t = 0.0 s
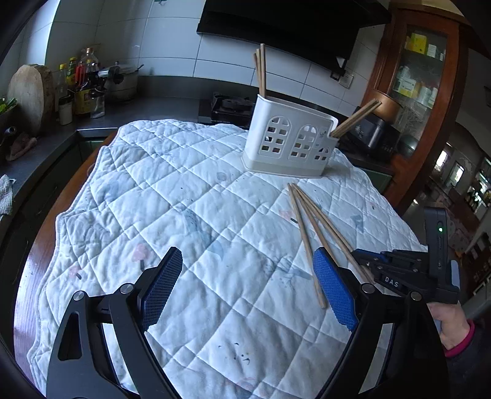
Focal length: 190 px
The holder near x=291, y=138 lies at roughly 33.7cm from the camera.
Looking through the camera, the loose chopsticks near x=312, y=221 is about 28.8cm away.
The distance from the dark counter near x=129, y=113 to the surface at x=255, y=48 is 73.7cm.
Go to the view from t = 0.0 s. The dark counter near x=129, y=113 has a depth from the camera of 56.6cm.
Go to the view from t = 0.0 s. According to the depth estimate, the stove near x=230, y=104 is 71.9cm from the camera.
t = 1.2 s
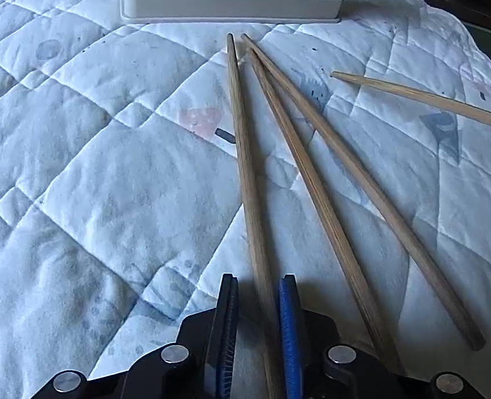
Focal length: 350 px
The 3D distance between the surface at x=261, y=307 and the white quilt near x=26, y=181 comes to 11.6cm.
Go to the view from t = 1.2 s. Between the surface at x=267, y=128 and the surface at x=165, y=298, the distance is 10.2cm.
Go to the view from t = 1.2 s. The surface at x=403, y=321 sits 13.0cm from the camera.
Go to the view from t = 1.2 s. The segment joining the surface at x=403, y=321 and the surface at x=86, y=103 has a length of 18.7cm.
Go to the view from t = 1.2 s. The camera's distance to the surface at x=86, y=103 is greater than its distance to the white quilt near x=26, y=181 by 3.4cm.
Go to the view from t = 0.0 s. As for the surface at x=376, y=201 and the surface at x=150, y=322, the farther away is the surface at x=376, y=201.
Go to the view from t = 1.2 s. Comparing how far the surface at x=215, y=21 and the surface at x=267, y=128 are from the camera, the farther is the surface at x=215, y=21.
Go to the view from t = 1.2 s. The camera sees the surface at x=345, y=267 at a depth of 13.7cm.
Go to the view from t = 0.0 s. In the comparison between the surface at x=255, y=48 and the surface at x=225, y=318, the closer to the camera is the surface at x=225, y=318.
